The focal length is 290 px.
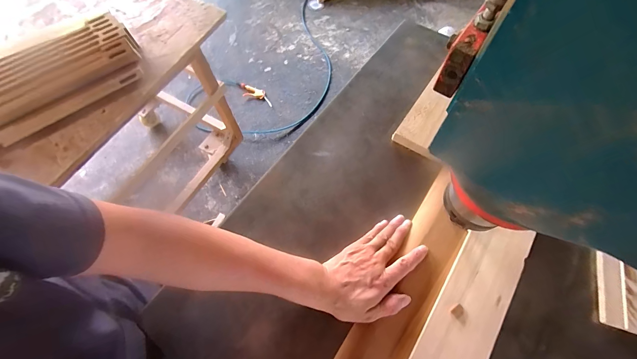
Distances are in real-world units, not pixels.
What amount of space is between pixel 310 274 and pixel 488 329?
0.788 feet

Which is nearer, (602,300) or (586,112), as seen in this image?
(586,112)

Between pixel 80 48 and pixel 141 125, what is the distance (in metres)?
1.01

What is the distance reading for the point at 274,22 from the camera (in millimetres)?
2055

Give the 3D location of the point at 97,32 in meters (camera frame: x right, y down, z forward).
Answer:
(-0.597, -0.397, 0.779)

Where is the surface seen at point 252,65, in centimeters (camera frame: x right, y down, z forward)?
(-43.5, -75.5, 190.2)

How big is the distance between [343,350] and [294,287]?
0.11 meters

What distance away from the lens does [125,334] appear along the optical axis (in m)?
0.38

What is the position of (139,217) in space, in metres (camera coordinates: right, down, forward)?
(-0.196, 0.041, 0.315)

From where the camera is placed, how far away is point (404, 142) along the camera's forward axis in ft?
1.71

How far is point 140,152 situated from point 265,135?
79.6cm

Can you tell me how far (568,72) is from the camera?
0.13 metres

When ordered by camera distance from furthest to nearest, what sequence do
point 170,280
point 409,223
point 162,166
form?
point 162,166 > point 409,223 > point 170,280

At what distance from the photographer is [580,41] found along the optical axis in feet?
0.40

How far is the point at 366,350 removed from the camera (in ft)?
1.23

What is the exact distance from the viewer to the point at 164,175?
1606 mm

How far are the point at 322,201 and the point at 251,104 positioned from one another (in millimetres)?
1421

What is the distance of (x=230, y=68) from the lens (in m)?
1.98

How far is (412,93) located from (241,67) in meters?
1.68

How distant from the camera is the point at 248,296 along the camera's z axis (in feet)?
1.43

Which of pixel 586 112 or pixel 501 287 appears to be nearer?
pixel 586 112

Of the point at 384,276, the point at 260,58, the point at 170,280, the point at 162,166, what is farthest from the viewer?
the point at 260,58

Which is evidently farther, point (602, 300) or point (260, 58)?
point (260, 58)
